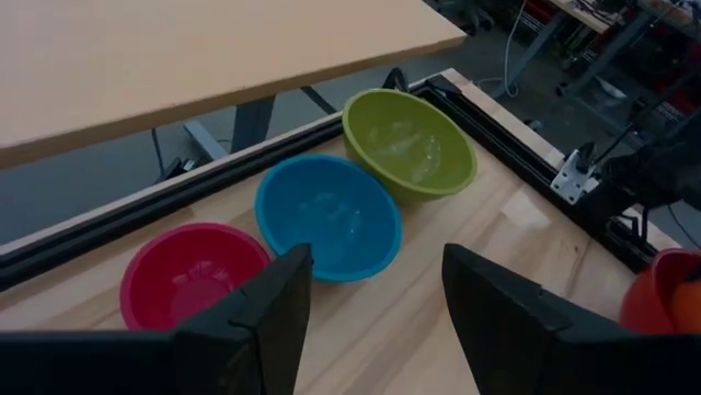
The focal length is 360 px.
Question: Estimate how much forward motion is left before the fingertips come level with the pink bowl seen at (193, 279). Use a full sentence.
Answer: Ignoring sideways offset, the pink bowl seen at (193, 279) is ahead of the fingertips along the tool axis by 0.188 m.

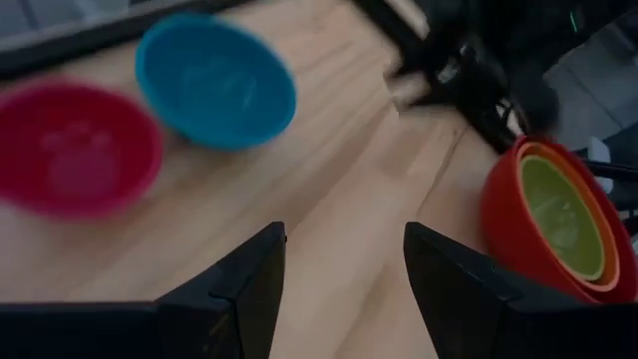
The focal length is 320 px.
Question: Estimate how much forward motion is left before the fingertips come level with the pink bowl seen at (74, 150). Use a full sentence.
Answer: Ignoring sideways offset, the pink bowl seen at (74, 150) is ahead of the fingertips along the tool axis by 0.175 m.

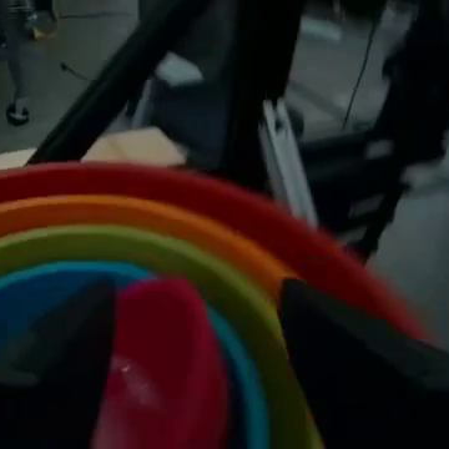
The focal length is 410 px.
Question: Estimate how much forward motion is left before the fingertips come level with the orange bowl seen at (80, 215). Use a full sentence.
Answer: Ignoring sideways offset, the orange bowl seen at (80, 215) is ahead of the fingertips along the tool axis by 0.129 m.

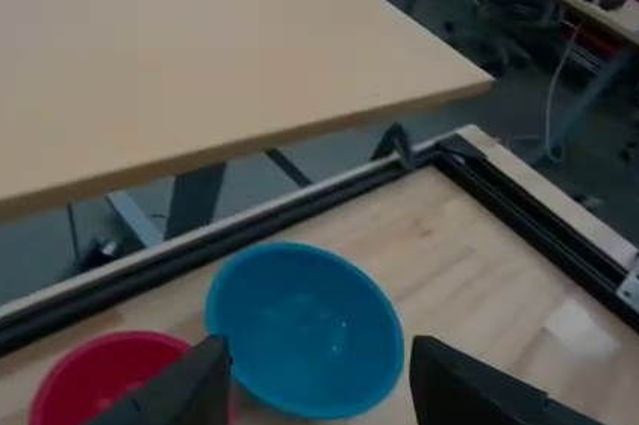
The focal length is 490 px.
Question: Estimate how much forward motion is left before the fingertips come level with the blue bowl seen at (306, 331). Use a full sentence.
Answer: Ignoring sideways offset, the blue bowl seen at (306, 331) is ahead of the fingertips along the tool axis by 0.289 m.

